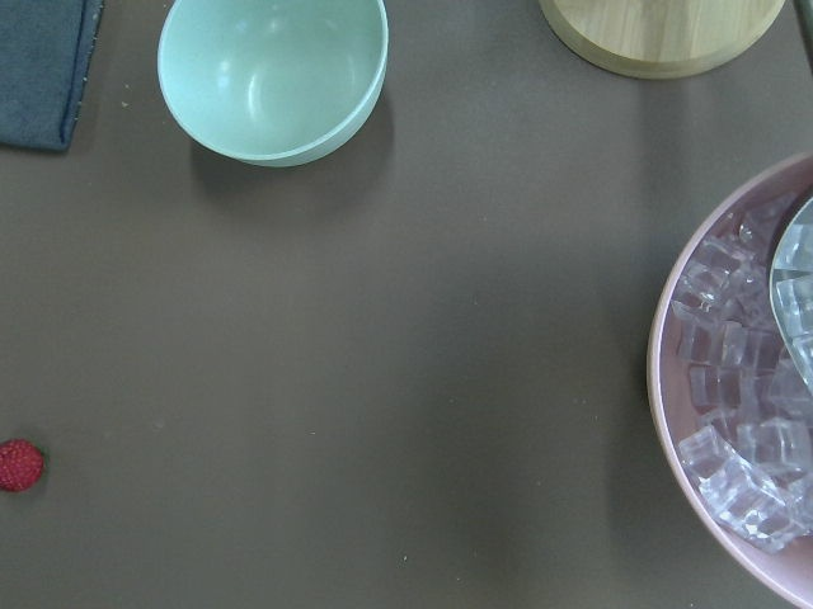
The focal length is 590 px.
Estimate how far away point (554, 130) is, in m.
0.358
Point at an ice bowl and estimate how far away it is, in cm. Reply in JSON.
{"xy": [785, 571], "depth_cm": 25.0}
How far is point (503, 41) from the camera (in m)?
0.370
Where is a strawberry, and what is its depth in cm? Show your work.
Pixel: (20, 457)
Edge pixels: (22, 439), (22, 490)
Span in pixels = 490 − 439 = 51 px
True span ≈ 3.1 cm
Distance from the camera = focal length × true span ÷ span in pixels = 590 × 3.1 ÷ 51 = 35.9 cm
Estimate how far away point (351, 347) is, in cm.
35.8
